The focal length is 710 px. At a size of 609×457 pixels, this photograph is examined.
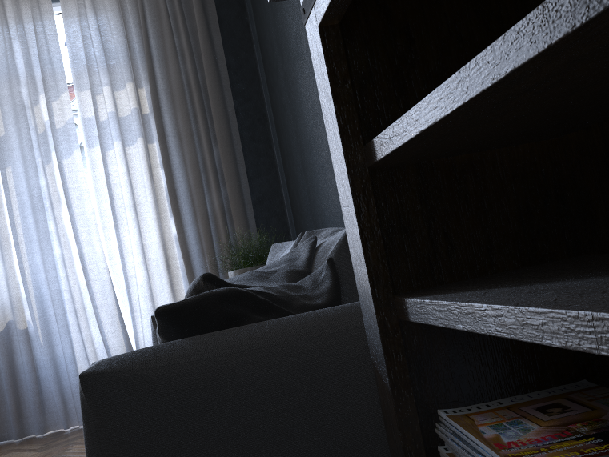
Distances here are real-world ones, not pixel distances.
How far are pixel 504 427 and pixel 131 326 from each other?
3.69m

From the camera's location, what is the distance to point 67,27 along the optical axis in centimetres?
437

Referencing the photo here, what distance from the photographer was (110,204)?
4.32 metres

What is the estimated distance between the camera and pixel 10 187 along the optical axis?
4.20 meters

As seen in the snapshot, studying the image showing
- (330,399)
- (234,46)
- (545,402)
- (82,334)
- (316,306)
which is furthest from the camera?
(234,46)

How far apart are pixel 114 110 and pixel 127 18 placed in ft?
1.88

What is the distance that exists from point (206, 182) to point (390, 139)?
3561 mm

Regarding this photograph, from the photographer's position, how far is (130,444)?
3.65ft

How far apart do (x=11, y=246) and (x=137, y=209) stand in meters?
0.75

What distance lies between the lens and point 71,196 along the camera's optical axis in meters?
4.23

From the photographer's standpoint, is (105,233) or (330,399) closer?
(330,399)

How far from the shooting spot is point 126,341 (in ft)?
13.9

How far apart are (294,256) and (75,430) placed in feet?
9.00

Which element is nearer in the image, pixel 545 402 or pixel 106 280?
pixel 545 402

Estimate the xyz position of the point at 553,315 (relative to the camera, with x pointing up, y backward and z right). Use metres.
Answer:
(-0.07, -0.59, 0.21)

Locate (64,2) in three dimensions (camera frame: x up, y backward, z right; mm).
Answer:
(1392, -4379, -1481)

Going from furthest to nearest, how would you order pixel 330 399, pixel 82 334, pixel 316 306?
pixel 82 334
pixel 316 306
pixel 330 399

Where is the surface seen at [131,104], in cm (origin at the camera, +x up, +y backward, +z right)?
(77, -439, -107)

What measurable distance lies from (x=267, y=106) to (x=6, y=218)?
1.75 meters

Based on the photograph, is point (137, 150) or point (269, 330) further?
point (137, 150)

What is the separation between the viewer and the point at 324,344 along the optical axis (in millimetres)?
1202

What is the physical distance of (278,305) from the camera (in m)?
1.48

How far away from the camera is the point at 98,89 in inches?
170
